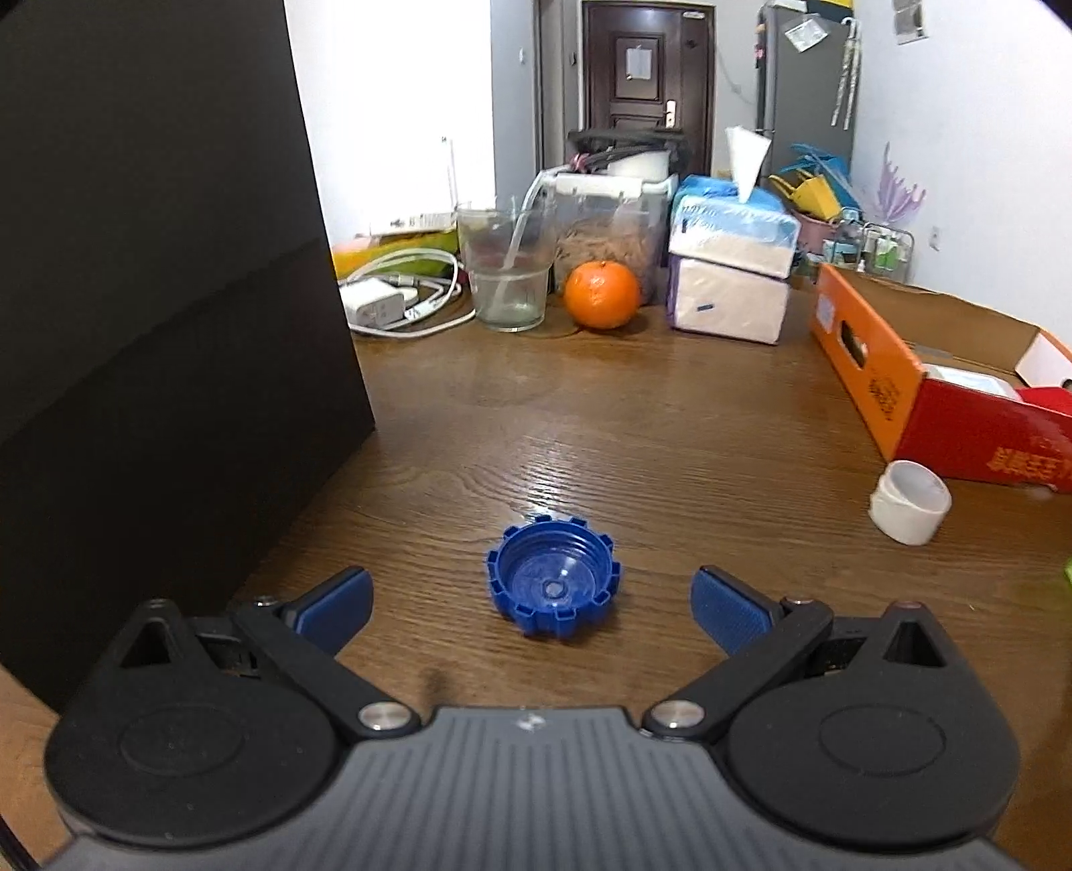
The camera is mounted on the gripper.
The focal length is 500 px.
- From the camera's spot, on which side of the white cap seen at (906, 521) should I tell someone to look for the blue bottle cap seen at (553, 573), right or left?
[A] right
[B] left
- B
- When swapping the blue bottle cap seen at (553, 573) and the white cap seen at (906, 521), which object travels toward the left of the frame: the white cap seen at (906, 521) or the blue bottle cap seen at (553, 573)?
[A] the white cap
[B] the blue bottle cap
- A
